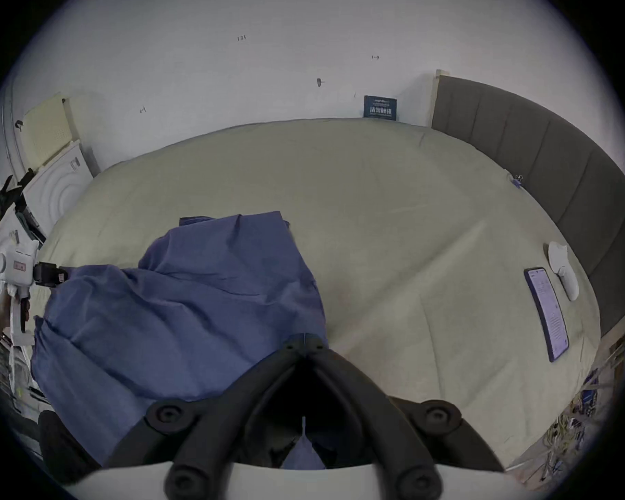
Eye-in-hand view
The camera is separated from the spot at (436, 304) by 17.8 cm.
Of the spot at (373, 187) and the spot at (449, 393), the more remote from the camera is the spot at (373, 187).
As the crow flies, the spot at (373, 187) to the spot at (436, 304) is 22.1 cm.
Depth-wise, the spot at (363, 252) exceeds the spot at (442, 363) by 8.9 cm.
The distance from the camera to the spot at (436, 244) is 23.0 cm.
